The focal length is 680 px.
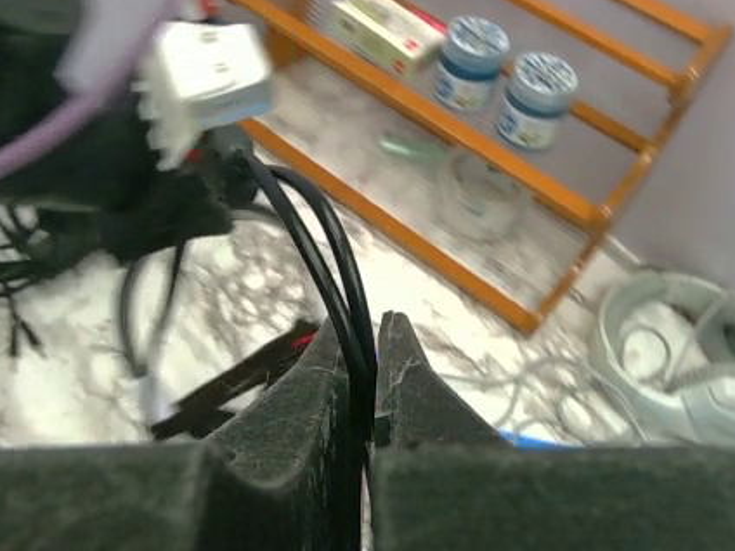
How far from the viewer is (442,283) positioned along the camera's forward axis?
0.743 m

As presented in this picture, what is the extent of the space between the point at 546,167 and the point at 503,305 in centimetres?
15.0

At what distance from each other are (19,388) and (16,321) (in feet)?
0.238

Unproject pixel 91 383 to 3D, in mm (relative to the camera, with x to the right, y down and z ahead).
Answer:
(-251, 98, 640)

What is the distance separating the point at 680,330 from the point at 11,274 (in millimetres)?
688

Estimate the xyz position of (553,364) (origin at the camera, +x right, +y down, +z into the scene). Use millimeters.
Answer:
(193, 92, 697)

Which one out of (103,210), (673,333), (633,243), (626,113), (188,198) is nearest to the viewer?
(103,210)

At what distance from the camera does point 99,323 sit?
67.6 cm

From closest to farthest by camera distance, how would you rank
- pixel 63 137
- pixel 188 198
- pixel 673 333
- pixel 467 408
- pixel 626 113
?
1. pixel 467 408
2. pixel 63 137
3. pixel 188 198
4. pixel 626 113
5. pixel 673 333

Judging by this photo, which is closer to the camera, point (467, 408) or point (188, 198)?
point (467, 408)

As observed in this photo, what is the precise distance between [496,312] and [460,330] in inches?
1.84

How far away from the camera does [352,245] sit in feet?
2.501

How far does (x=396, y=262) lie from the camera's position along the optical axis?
0.753 m

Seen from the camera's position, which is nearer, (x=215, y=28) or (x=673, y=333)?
(x=215, y=28)

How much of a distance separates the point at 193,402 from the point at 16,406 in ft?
0.926

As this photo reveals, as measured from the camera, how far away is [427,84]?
68.9 cm

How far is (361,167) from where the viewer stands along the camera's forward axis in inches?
32.65

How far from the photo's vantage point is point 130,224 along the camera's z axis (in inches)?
14.76

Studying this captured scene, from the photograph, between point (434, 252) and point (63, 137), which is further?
point (434, 252)

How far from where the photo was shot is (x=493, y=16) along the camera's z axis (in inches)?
29.09

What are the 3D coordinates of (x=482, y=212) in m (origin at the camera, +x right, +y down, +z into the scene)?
(0.126, -0.069, 0.735)

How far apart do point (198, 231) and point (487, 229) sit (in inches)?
15.49

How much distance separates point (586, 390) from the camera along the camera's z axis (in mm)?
684
